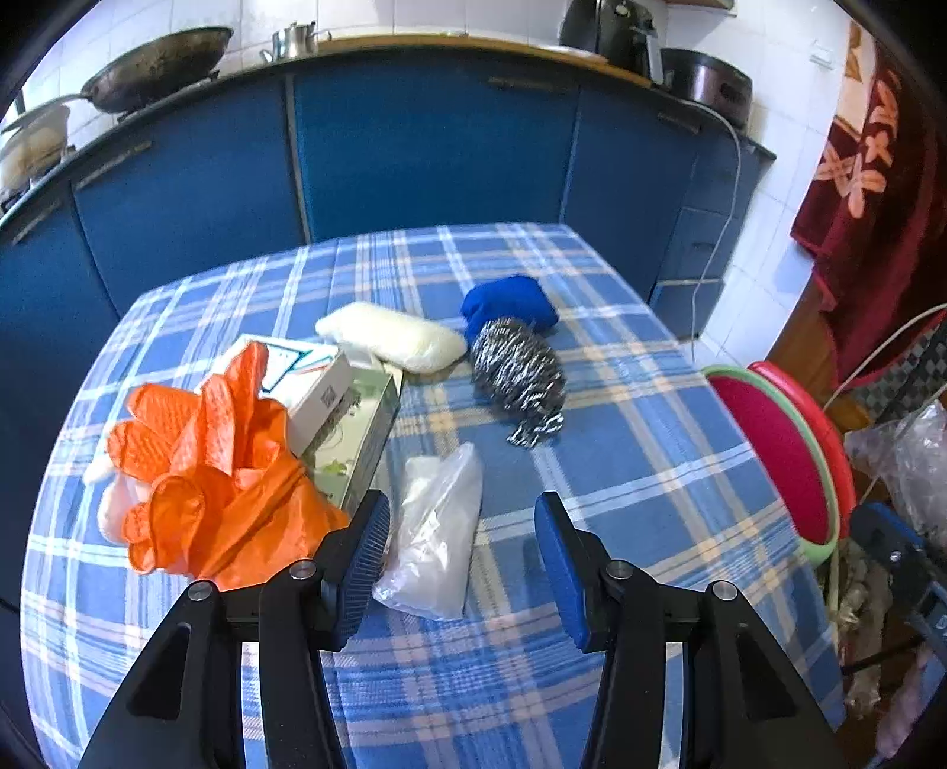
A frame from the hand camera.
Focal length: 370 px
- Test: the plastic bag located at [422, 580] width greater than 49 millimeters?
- No.
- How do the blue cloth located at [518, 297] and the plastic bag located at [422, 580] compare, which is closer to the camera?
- The plastic bag.
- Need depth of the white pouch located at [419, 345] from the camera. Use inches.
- 8.3 inches.
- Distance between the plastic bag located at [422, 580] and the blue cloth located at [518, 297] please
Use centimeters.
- 18.5 centimeters.
